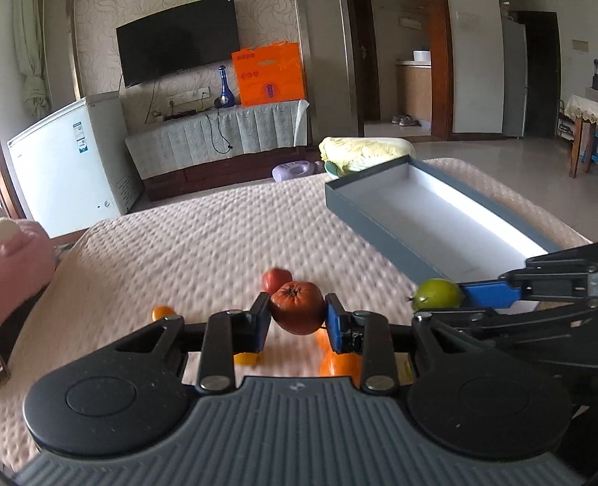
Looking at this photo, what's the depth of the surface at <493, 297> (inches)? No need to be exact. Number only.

5

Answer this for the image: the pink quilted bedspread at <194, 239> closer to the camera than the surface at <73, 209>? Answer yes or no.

Yes

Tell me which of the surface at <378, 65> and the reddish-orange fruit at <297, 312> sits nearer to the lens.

reddish-orange fruit at <297, 312>

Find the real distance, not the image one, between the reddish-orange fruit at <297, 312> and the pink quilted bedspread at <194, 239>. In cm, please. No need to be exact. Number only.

34

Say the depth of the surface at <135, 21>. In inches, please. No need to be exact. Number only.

52

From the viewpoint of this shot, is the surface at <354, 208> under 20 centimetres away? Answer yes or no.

No

